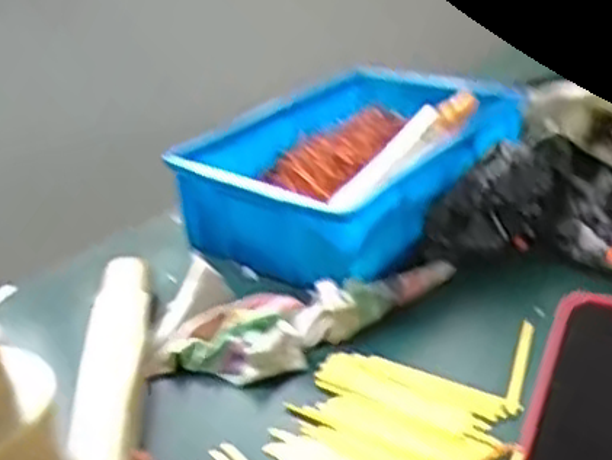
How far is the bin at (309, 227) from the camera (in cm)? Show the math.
Edges: (188, 242), (523, 114)
True size: about 33.1 cm
Apparent size = sqrt((523 - 188)^2 + (242 - 114)^2) = 359 px
Focal length: about 930 px
Depth = focal length * true size / apparent size = 930 * 33.1 / 359 = 85.7 cm
